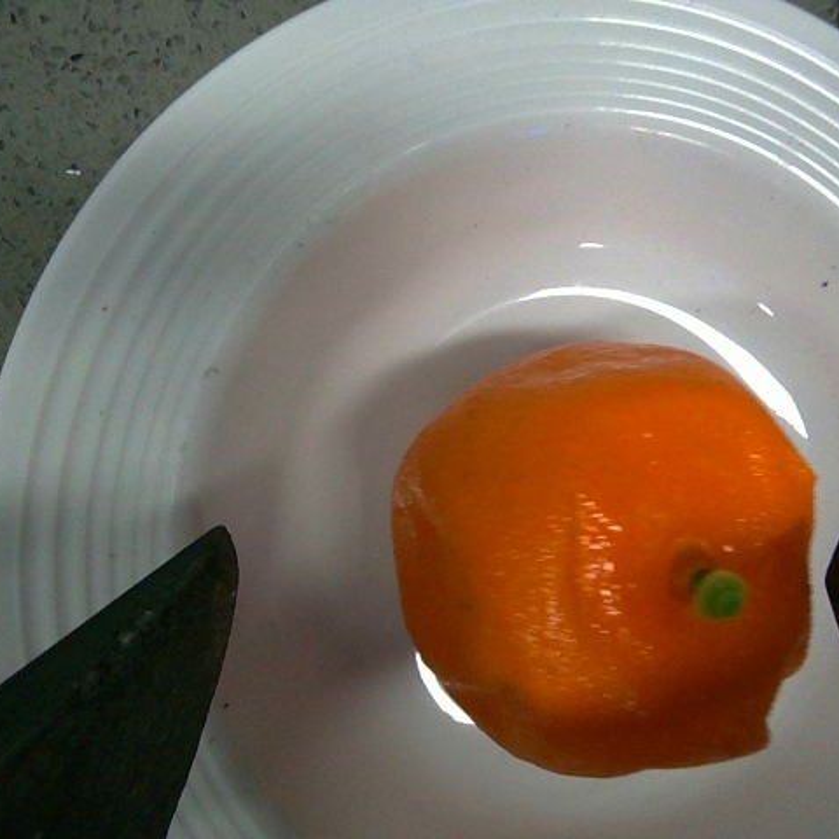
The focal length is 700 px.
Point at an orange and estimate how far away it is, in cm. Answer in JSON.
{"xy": [603, 560], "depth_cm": 8.8}
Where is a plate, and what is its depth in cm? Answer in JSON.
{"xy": [133, 350], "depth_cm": 11.6}
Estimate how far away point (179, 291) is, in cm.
11.9
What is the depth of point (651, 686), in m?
0.086
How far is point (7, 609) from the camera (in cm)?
10.6
